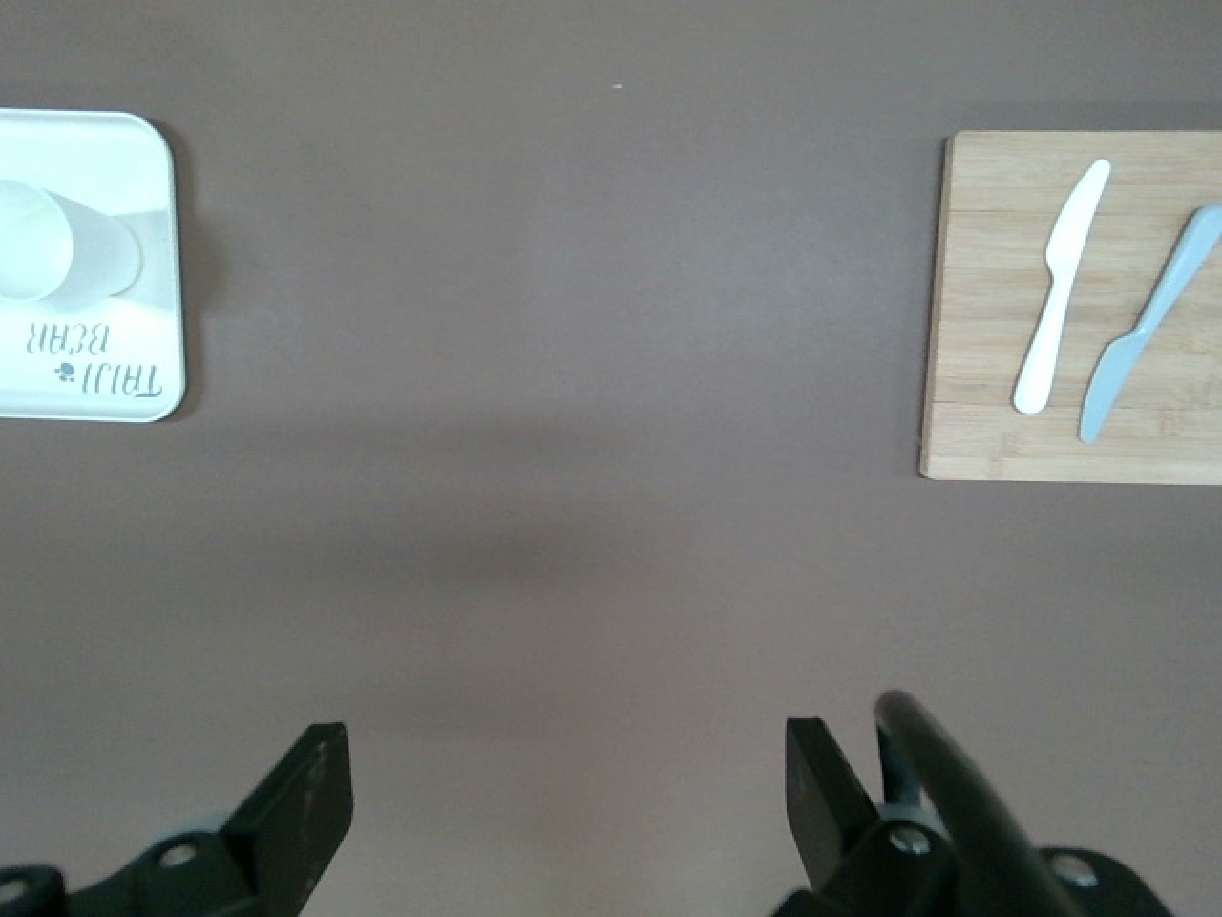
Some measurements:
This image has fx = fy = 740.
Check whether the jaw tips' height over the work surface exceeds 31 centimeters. yes
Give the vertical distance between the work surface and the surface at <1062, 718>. roughly 0.0 centimeters
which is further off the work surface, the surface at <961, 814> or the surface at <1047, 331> the surface at <961, 814>
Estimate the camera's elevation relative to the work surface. roughly 54.4 centimeters
